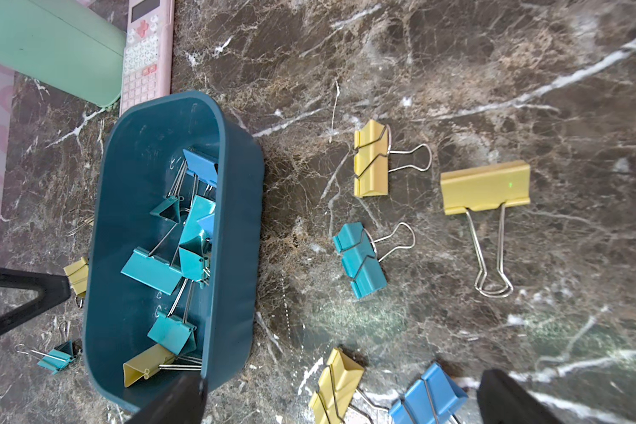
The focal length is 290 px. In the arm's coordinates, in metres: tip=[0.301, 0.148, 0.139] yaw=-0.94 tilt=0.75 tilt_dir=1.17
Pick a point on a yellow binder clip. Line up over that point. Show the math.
Yellow binder clip: at (483, 188)
Going straight down, the gripper lands at: (414, 327)
Gap right in the image: about 0.050 m
Gap up in the image: about 0.087 m
Image right, in the arm's axes = (cos(yaw), sin(yaw)) = (cos(-0.94), sin(-0.94)) = (0.590, -0.808)
Image up, in the arm's axes = (-sin(yaw), cos(yaw)) = (0.808, 0.590)
Move = gap right * image right + gap up * image up = 0.050 * (0.590, -0.808) + 0.087 * (0.808, 0.590) = (0.100, 0.011) m
Goal = tip + move = (0.301, 0.148) + (0.100, 0.011) = (0.401, 0.159) m
Length of the move = sqrt(0.100^2 + 0.011^2) = 0.101 m
Lined up already (within 0.02 m)? 0.101 >= 0.02, so no
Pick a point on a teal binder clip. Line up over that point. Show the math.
Teal binder clip: at (171, 332)
Going straight down, the gripper lands at: (414, 327)
Gap right in the image: about -0.236 m
Gap up in the image: about -0.018 m
Image right, in the arm's axes = (cos(yaw), sin(yaw)) = (cos(-0.94), sin(-0.94)) = (0.590, -0.808)
Image up, in the arm's axes = (-sin(yaw), cos(yaw)) = (0.808, 0.590)
Move = gap right * image right + gap up * image up = -0.236 * (0.590, -0.808) + (-0.018) * (0.808, 0.590) = (-0.154, 0.180) m
Goal = tip + move = (0.301, 0.148) + (-0.154, 0.180) = (0.147, 0.328) m
Length of the move = sqrt((-0.154)^2 + 0.180^2) = 0.237 m
Lined up already (within 0.02 m)? 0.237 >= 0.02, so no
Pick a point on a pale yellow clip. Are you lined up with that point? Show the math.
Pale yellow clip: at (143, 365)
Going straight down, the gripper lands at: (414, 327)
Gap right in the image: about -0.229 m
Gap up in the image: about -0.040 m
Image right, in the arm's axes = (cos(yaw), sin(yaw)) = (cos(-0.94), sin(-0.94)) = (0.590, -0.808)
Image up, in the arm's axes = (-sin(yaw), cos(yaw)) = (0.808, 0.590)
Move = gap right * image right + gap up * image up = -0.229 * (0.590, -0.808) + (-0.040) * (0.808, 0.590) = (-0.167, 0.161) m
Goal = tip + move = (0.301, 0.148) + (-0.167, 0.161) = (0.134, 0.309) m
Length of the move = sqrt((-0.167)^2 + 0.161^2) = 0.232 m
Lined up (within 0.02 m)? 0.232 >= 0.02, so no
